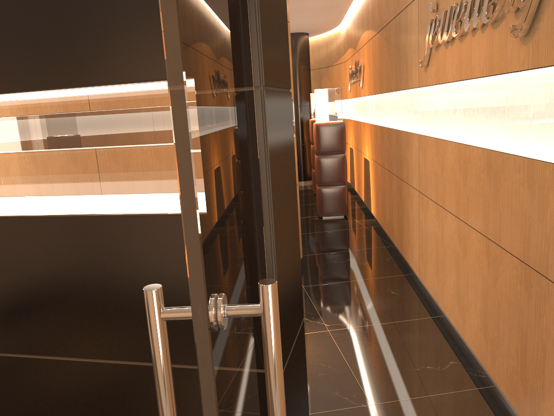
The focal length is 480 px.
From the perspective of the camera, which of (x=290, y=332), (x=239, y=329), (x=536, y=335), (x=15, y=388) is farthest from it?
(x=536, y=335)

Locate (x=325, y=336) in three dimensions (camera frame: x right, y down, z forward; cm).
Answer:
(38, 99, 373)

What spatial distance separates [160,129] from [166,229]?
0.31m

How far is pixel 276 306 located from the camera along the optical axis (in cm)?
62

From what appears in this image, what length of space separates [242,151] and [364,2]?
678 centimetres

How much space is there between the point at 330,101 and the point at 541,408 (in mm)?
5605

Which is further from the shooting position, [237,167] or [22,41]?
[22,41]

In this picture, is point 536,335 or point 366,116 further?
point 366,116

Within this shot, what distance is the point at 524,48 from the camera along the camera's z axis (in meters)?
2.24

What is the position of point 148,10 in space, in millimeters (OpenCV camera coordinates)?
(-366, -563, 1367)

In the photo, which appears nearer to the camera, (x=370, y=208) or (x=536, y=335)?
(x=536, y=335)

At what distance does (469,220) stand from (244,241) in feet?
8.26

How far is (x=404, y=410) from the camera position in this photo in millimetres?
2777

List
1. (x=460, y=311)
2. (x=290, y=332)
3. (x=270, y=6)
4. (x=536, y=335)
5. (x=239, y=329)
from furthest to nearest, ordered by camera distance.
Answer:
(x=460, y=311) → (x=536, y=335) → (x=290, y=332) → (x=270, y=6) → (x=239, y=329)

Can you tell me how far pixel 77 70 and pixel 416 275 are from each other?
413 centimetres

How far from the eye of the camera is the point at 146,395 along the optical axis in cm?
165

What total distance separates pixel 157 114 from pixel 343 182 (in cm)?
617

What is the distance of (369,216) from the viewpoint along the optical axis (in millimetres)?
7571

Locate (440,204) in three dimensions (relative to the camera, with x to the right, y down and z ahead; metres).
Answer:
(1.27, -0.03, 3.73)

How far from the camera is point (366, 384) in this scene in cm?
306

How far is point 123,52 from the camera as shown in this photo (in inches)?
55.6

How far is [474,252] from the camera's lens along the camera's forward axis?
3.04 meters

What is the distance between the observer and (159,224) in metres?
1.50
